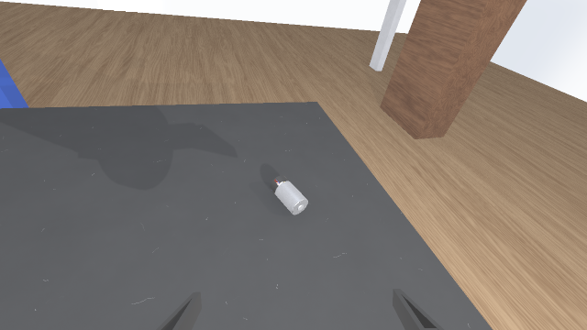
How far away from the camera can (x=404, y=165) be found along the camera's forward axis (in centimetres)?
165.5

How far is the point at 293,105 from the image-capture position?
0.553m

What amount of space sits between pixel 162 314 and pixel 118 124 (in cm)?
33.2

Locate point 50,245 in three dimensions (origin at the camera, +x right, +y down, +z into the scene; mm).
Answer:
(-243, 80, 254)

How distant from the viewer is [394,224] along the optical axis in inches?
13.16

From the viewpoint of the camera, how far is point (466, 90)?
1.745 meters

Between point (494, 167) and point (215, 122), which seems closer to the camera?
point (215, 122)

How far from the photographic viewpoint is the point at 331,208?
34.1 cm

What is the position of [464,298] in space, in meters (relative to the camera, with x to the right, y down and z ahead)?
(0.181, 0.141, 0.269)

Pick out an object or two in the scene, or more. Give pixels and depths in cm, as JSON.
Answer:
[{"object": "battery", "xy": [288, 194], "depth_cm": 31.7}]

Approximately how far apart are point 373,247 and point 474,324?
11.4 cm

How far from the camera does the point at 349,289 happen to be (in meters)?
0.260

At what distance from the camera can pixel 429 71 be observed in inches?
68.50

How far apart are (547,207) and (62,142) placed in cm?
219.6

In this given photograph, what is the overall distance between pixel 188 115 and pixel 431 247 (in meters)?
1.198

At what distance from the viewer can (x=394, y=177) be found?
5.074 feet

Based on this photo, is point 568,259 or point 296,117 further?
point 568,259

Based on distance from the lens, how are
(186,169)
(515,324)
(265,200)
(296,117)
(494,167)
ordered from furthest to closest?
(494,167), (515,324), (296,117), (186,169), (265,200)
